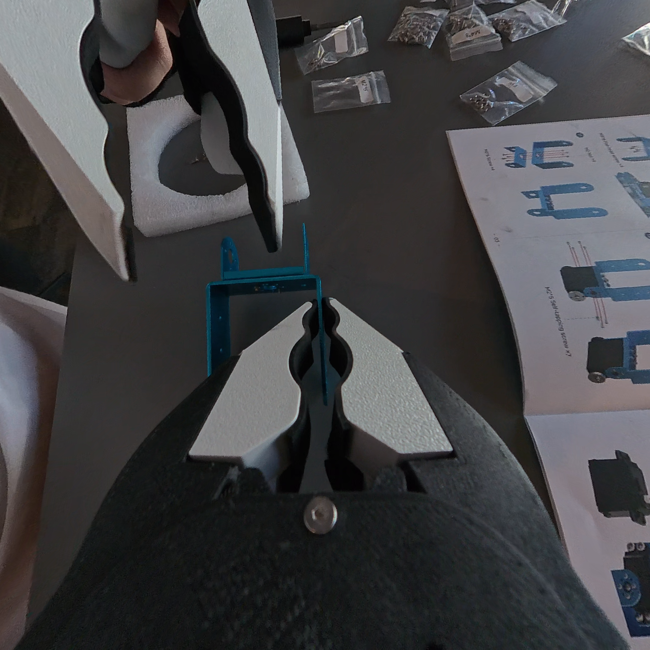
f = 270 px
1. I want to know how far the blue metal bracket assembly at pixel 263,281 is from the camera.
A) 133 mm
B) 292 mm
A) 133 mm
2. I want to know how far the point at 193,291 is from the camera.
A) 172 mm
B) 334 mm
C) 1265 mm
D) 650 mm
A) 172 mm
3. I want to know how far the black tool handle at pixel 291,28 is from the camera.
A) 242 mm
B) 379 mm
A) 242 mm
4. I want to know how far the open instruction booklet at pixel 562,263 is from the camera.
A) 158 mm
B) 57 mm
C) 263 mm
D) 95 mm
A) 158 mm
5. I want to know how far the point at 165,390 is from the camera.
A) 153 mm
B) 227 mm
A) 153 mm
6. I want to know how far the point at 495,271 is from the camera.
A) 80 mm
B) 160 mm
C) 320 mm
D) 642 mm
B) 160 mm
